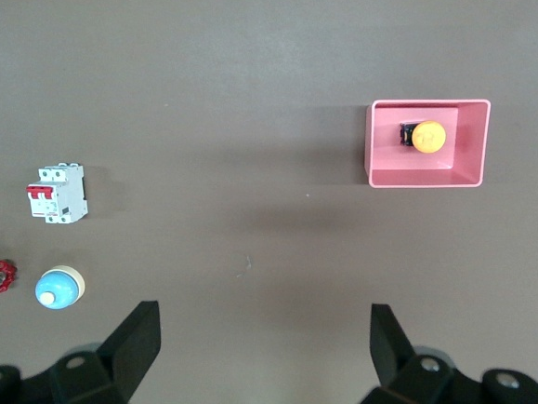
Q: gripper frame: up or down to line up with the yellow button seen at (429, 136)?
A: It's up.
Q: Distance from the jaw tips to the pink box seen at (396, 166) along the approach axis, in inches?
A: Around 14.2 in forward.
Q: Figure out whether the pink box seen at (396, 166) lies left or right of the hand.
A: Going by the photo, right.
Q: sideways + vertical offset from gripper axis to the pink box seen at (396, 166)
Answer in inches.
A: Go 6.5 in right and 1.6 in up.
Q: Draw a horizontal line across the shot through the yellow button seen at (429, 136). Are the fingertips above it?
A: No.
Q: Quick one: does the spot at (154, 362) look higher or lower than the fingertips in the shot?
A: The spot at (154, 362) is lower in the shot.
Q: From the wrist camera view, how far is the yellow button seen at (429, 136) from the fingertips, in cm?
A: Something like 33.6 cm.
